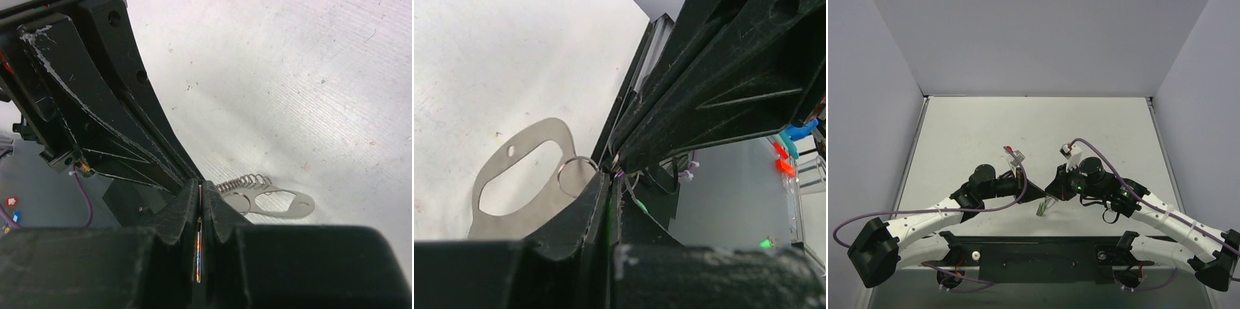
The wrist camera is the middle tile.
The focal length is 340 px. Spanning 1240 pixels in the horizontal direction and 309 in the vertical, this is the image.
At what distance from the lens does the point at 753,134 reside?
0.486ft

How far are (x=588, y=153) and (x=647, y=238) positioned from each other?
13.55 inches

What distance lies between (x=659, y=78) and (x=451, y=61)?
0.283 meters

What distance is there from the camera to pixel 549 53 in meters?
0.429

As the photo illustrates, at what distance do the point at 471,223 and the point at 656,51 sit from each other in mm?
450

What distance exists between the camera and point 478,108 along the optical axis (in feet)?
1.101

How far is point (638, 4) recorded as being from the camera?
68.1 centimetres

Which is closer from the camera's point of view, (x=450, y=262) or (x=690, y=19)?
(x=450, y=262)

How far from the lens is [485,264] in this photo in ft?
0.109

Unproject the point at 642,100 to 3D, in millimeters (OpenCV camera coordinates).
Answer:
(9, -21, 131)

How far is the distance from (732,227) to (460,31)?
50.9 centimetres

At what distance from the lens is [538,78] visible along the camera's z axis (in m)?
0.402

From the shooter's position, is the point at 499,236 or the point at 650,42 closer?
the point at 499,236

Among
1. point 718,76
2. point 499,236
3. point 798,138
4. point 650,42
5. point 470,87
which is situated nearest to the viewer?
point 718,76

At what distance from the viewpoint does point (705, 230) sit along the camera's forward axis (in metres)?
0.533

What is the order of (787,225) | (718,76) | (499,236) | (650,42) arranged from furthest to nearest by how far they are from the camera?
1. (787,225)
2. (650,42)
3. (499,236)
4. (718,76)

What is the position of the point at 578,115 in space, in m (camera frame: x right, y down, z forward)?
(-0.053, -0.049, 0.427)

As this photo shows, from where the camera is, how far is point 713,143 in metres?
0.147

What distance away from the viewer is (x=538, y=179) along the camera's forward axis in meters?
0.358

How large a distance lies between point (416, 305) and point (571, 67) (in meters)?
0.440

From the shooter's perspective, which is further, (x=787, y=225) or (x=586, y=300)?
(x=787, y=225)

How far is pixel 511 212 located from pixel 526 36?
0.723 feet

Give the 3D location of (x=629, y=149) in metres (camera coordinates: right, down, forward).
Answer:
(0.004, -0.002, 0.131)
